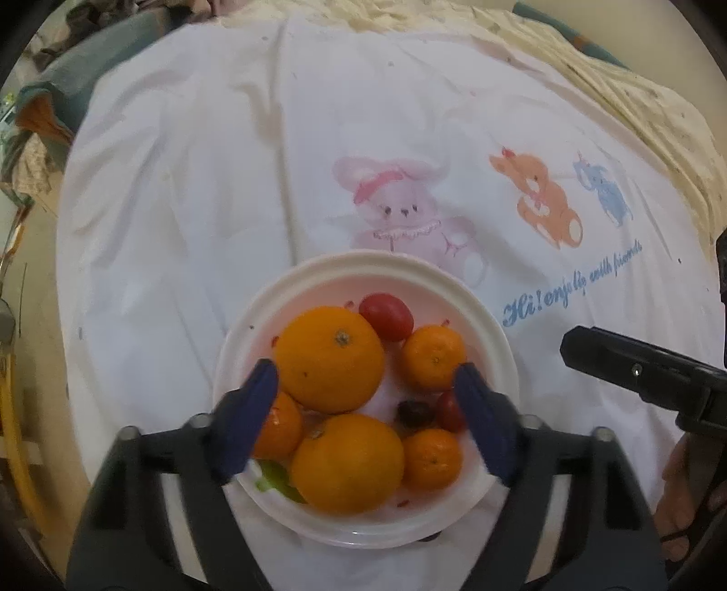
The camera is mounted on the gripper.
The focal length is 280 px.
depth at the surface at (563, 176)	0.272 metres
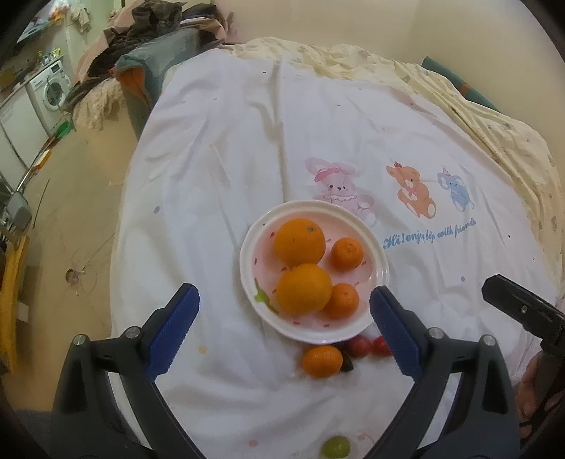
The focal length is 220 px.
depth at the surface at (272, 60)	0.565 metres
